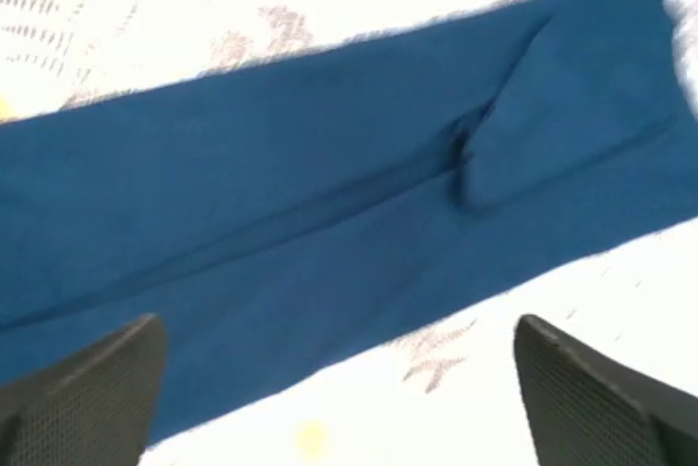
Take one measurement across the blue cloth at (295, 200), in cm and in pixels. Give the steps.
Actual size ≈ 20.7 cm
Endpoints: (264, 66), (334, 361)
Size in the image = sqrt((334 - 264)^2 + (361 - 66)^2) = 303 px
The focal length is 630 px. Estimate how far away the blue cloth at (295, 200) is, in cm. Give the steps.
Depth = focal length * actual size / size in the image = 630 * 20.7 / 303 = 43.0 cm
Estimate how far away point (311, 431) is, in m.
0.408
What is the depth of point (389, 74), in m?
0.457
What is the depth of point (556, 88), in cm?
48.4
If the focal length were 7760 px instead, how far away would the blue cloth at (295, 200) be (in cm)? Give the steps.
Depth = focal length * actual size / size in the image = 7760 * 20.7 / 303 = 530.1 cm
